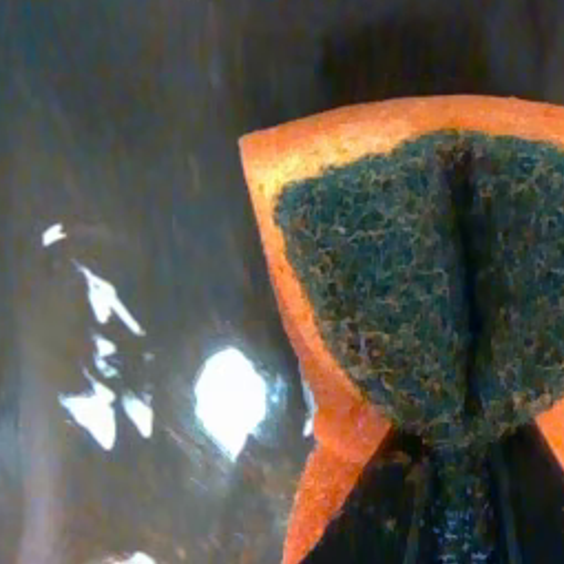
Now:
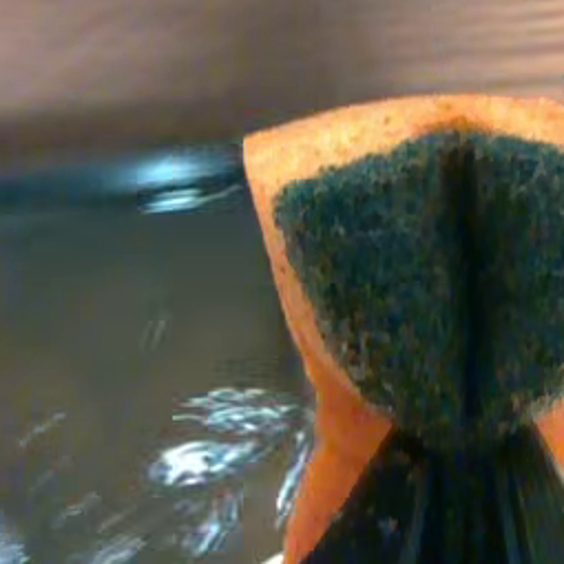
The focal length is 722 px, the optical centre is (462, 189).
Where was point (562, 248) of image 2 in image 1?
moved
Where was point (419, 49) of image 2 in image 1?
out of view
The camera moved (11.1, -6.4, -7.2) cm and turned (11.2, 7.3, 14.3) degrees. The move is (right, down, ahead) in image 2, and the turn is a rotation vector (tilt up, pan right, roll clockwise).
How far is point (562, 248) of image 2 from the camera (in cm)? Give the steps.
Match in image 1: it moved, so can't triangulate
Depth by eye ≈ 8.5 cm
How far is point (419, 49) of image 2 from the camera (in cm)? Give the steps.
Match in image 1: out of view, so can't triangulate
Depth by eye ≈ 26.1 cm
